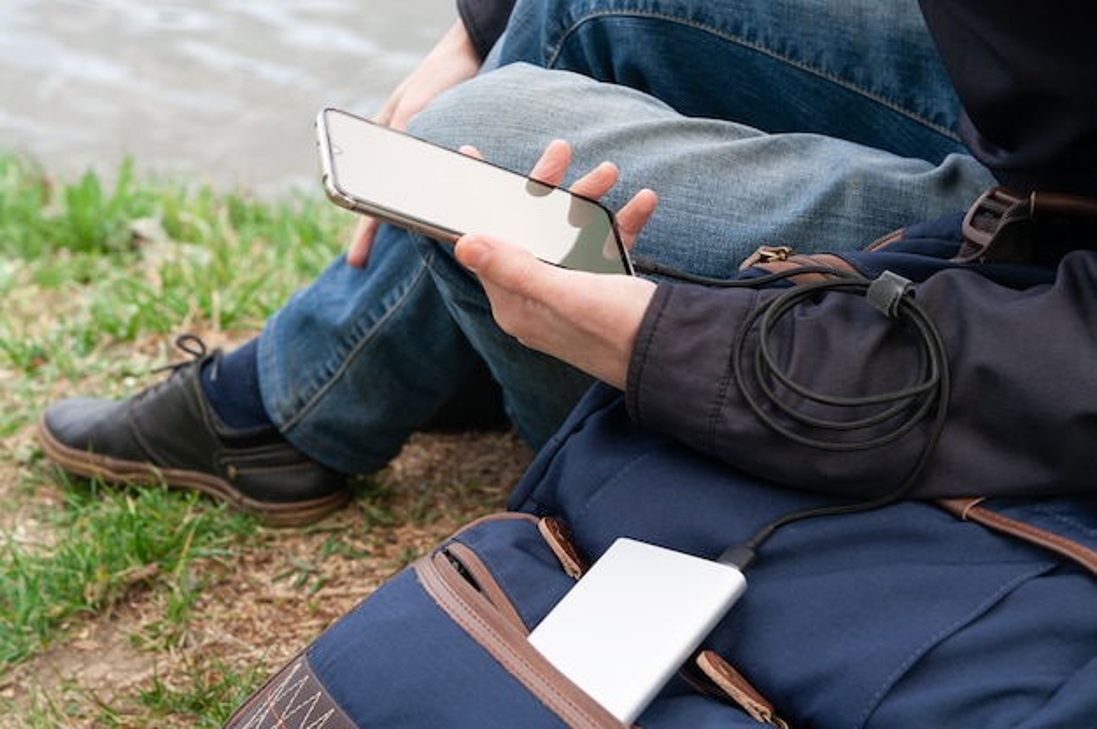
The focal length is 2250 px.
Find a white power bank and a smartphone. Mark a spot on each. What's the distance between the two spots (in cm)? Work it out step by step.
White power bank: at (635, 622), depth: about 103.9 cm
Smartphone: at (460, 197), depth: about 116.9 cm
Offset in the image plane: about 22.4 cm
Depth offset = 116.9 - 103.9 = 13.0 cm
Total distance = sqrt(offset in the image plane^2 + depth offset^2) = sqrt(22.4^2 + 13.0^2) = 25.9 cm
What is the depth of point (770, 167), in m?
1.228
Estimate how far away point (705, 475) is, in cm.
108.8
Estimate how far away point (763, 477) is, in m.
1.074
